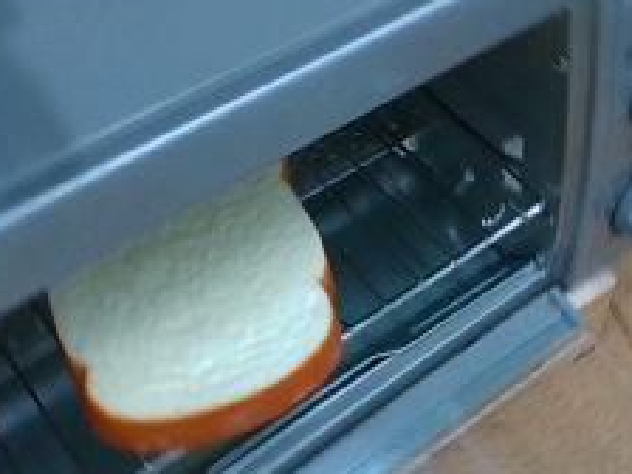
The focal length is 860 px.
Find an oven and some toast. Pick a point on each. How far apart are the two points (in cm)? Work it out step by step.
Oven: at (145, 91), depth ≈ 24.4 cm
Toast: at (201, 323), depth ≈ 30.9 cm
Difference in the image plane ≈ 6.6 cm
Depth difference = 30.9 − 24.4 = 6.5 cm
Total distance = √(difference in the image plane² + depth difference²) = √(6.6² + 6.5²) = 9.3 cm
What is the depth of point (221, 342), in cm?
30.5
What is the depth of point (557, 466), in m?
0.446
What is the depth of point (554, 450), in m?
0.451
